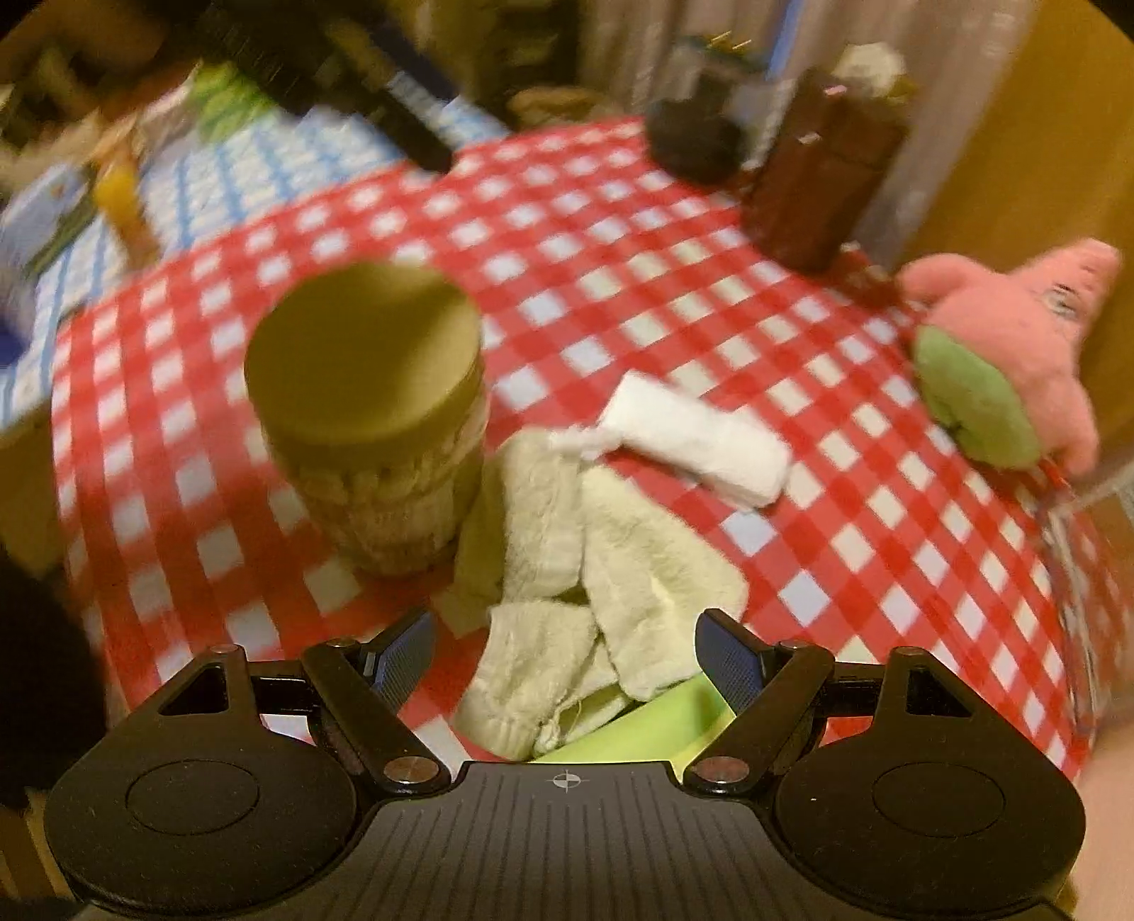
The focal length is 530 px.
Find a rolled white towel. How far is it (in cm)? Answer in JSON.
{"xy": [699, 442], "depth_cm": 30.4}
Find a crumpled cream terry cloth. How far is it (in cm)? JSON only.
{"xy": [603, 559], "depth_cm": 22.0}
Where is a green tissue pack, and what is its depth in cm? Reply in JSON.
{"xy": [638, 730], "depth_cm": 15.9}
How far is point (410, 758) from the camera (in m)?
0.06
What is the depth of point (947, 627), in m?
0.28
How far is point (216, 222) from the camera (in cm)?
81.5
